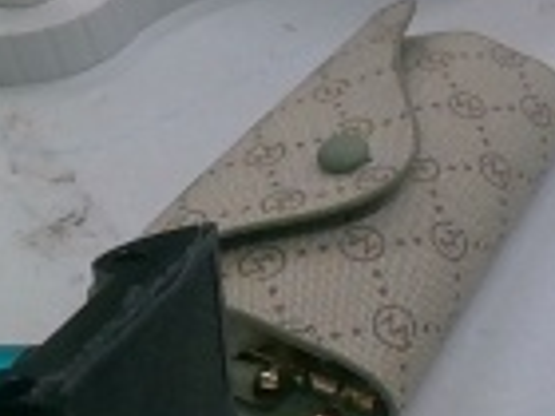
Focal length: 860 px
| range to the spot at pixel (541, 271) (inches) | 7.3 |
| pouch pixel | (398, 215) |
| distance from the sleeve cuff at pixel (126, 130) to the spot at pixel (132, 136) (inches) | can't see any sleeve cuff |
